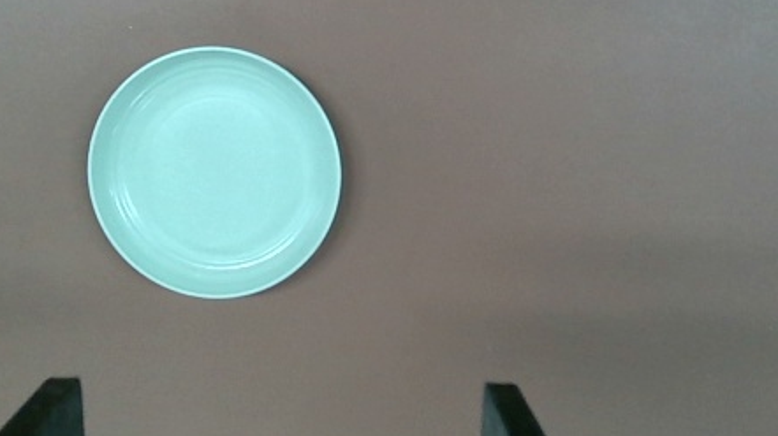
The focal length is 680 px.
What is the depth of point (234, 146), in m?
0.55
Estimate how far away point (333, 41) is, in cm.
54.1
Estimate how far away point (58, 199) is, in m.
0.56
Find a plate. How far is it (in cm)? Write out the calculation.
Location: (213, 164)
Opposite edges: (88, 173), (340, 173)
Size in the image = 340 - 88 = 252 px
Actual size: about 19.8 cm
Distance = focal length * actual size / size in the image = 680 * 19.8 / 252 = 53.4 cm
